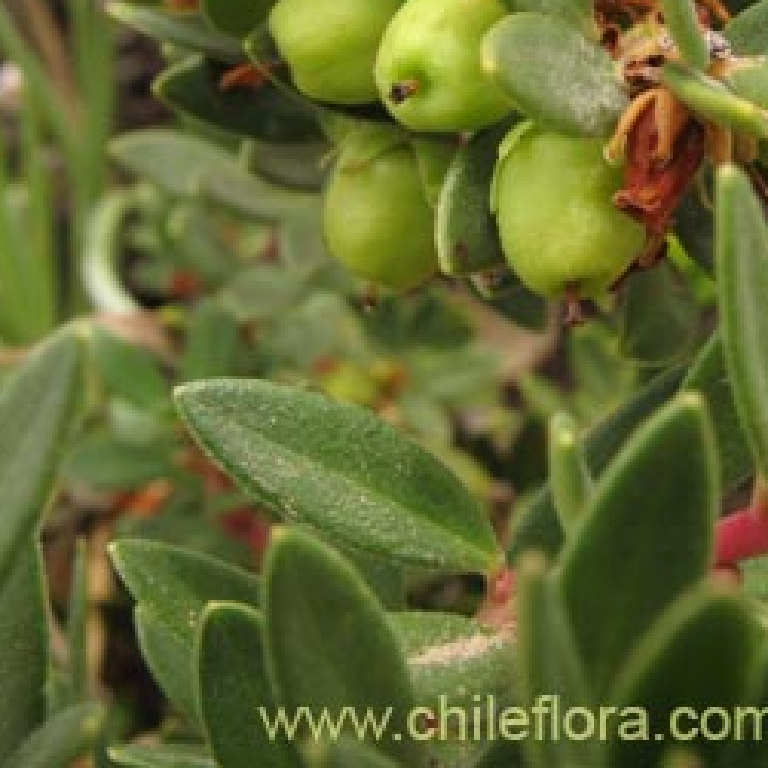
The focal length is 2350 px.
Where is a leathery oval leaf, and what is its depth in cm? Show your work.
Location: (341, 472)
Edge pixels: (178, 393), (497, 555)
Size in the image = sqrt((497 - 178)^2 + (555 - 393)^2) = 358 px
True size: about 1.7 cm
Depth = focal length * true size / size in the image = 2350 * 1.7 / 358 = 11.2 cm
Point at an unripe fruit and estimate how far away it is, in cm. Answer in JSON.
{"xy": [561, 212], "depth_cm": 11.0}
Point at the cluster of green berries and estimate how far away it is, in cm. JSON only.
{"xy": [432, 117], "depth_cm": 11.4}
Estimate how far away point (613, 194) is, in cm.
11.1
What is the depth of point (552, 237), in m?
0.110
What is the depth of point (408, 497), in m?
0.117
